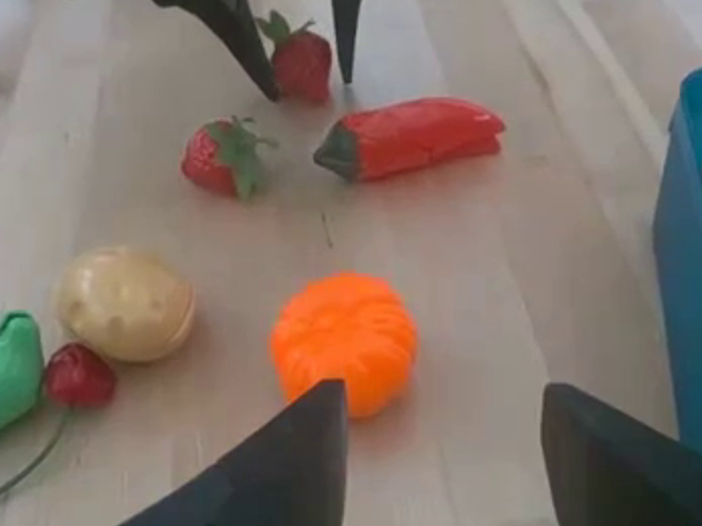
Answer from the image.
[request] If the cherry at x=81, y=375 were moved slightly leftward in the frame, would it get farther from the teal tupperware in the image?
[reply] yes
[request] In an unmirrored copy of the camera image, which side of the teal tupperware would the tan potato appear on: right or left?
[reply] left
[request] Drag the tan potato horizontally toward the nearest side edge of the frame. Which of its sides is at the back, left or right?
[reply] right
